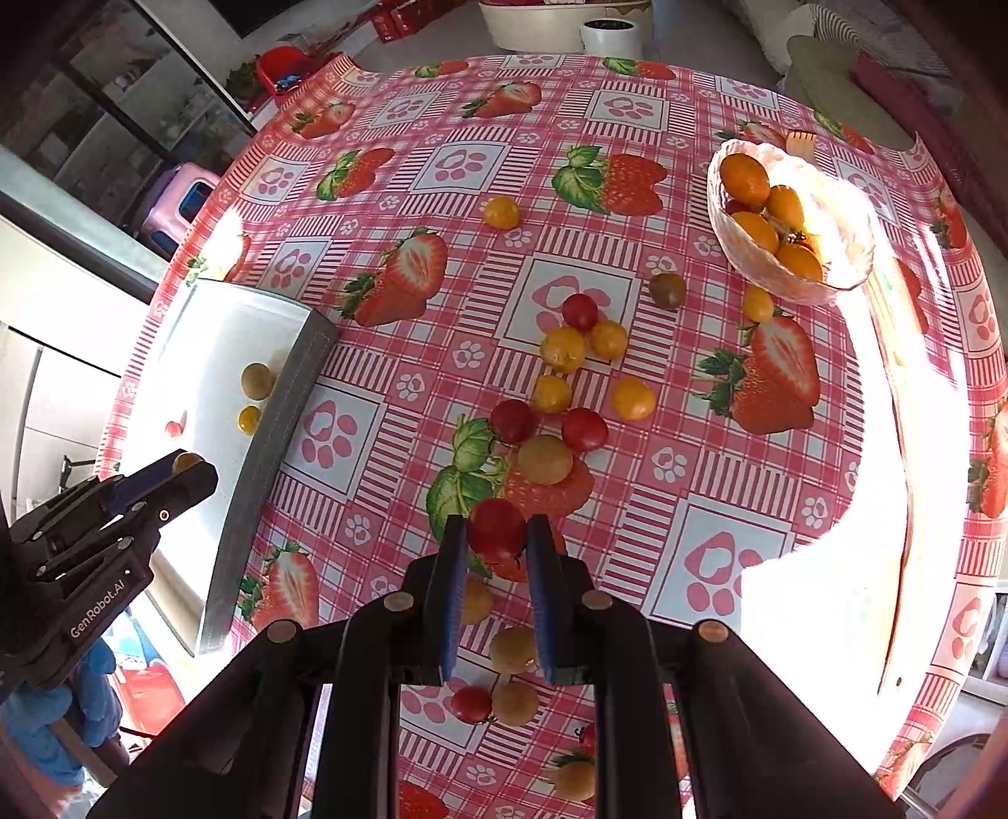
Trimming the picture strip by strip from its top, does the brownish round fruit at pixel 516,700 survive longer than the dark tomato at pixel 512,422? yes
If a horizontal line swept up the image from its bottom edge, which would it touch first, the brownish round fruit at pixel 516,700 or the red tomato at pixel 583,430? the brownish round fruit
